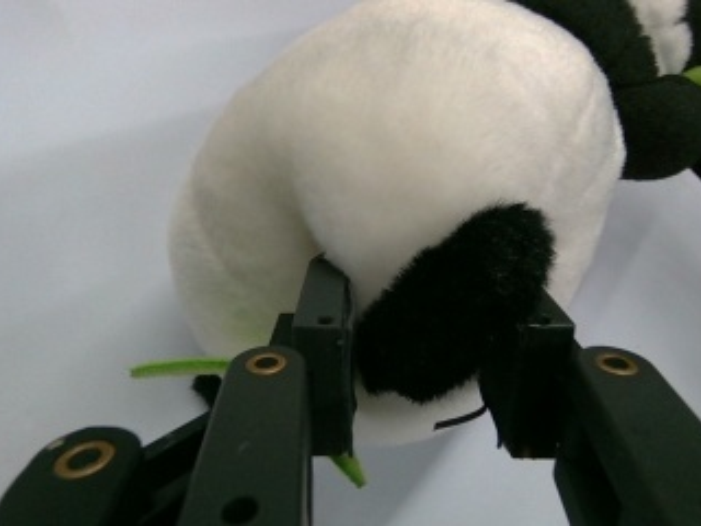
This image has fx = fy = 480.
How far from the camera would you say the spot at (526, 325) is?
Roughly 0.075 metres.
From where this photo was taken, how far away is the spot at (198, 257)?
Roughly 0.120 metres.
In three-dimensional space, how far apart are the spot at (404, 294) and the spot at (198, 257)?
Roughly 0.058 metres.
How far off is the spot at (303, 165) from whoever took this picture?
Roughly 0.092 metres.
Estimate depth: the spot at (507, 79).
Roughly 0.094 metres.
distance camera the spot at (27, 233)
Roughly 0.168 metres.
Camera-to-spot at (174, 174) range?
Roughly 0.205 metres.
